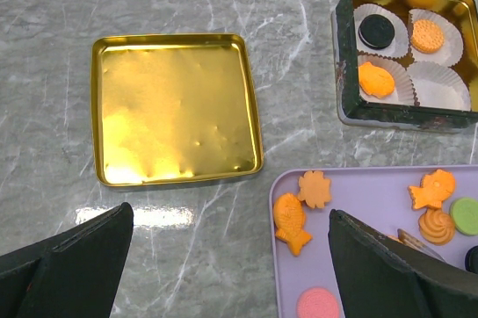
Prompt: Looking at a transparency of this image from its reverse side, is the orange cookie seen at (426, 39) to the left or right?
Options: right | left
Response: left

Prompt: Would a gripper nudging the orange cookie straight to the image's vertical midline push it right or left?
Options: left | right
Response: left

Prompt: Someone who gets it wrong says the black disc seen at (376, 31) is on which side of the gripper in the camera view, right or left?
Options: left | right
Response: left

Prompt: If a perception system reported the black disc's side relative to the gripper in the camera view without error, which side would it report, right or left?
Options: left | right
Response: right

